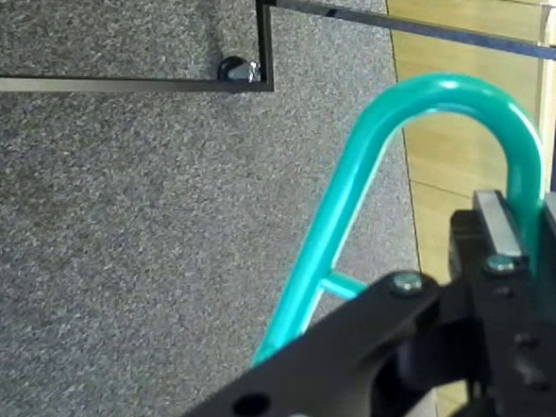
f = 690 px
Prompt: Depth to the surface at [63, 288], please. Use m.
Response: approx. 1.651 m

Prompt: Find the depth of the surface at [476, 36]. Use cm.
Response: approx. 152.7 cm

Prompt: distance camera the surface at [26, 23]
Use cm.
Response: approx. 140.0 cm

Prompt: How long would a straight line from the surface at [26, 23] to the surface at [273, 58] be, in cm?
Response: approx. 85.4 cm

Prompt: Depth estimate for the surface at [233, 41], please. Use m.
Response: approx. 1.882 m

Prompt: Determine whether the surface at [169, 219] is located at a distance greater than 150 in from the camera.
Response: no

